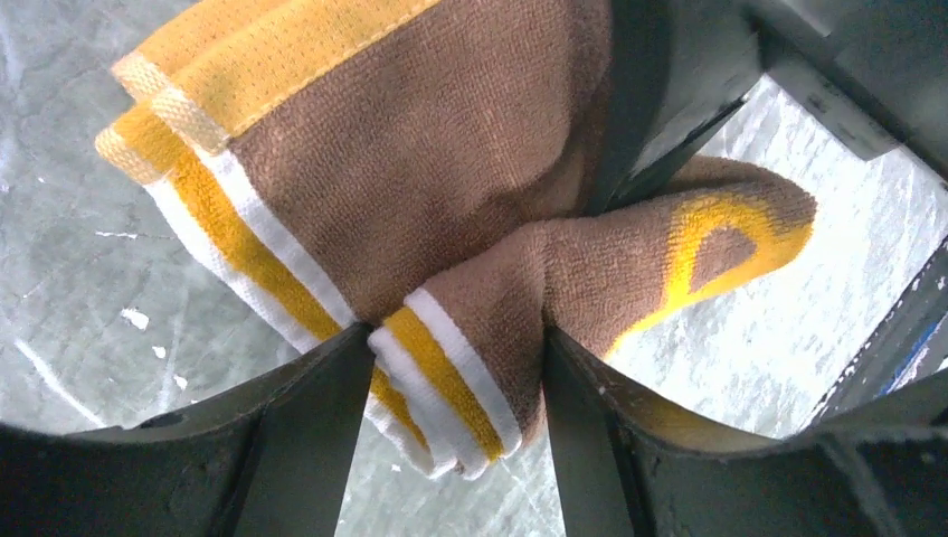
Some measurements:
Question: Still short of the pinched cloth at (x=357, y=139) after the jaws advance 4 cm straight ahead?
Answer: No.

Question: Q: lateral offset of the pinched cloth at (x=357, y=139) from the end effector's fingertips. Use centimeters. Use a full sentence.
Answer: The horizontal offset in the image from the tool tip to the pinched cloth at (x=357, y=139) is 2.2 cm to the left.

